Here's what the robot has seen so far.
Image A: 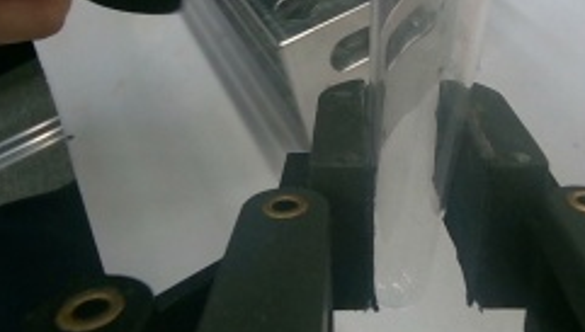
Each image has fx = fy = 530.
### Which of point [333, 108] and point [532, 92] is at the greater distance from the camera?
point [532, 92]

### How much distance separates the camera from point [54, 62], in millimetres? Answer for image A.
354 millimetres

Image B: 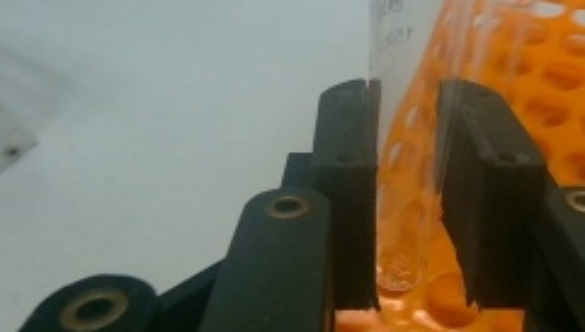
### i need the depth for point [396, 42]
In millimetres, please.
72 millimetres

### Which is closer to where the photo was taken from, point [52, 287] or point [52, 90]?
point [52, 287]

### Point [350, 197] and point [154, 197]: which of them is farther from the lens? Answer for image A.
point [154, 197]

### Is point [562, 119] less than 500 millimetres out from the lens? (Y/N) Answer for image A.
Y

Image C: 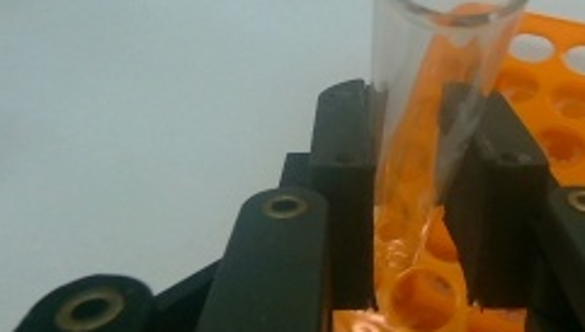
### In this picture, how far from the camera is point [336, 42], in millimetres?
294 millimetres

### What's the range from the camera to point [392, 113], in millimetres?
77 millimetres

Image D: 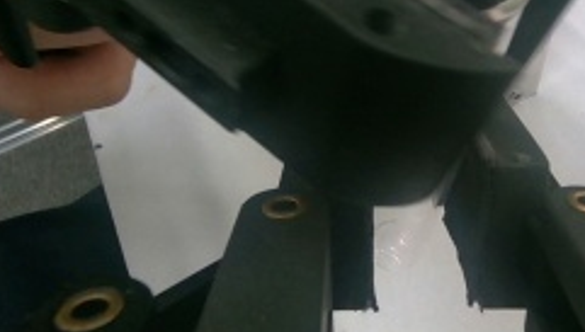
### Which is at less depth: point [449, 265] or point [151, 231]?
point [449, 265]

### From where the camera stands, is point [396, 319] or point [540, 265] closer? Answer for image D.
point [540, 265]

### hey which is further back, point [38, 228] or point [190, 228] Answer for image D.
point [38, 228]

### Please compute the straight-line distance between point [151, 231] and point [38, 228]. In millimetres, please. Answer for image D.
91 millimetres

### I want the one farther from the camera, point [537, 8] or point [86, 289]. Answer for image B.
point [537, 8]

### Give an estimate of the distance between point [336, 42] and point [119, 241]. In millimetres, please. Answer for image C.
150 millimetres

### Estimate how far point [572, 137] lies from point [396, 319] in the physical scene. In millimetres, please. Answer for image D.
118 millimetres

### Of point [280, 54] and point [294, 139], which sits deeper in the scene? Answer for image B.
point [280, 54]

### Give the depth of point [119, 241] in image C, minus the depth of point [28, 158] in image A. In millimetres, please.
-975 millimetres

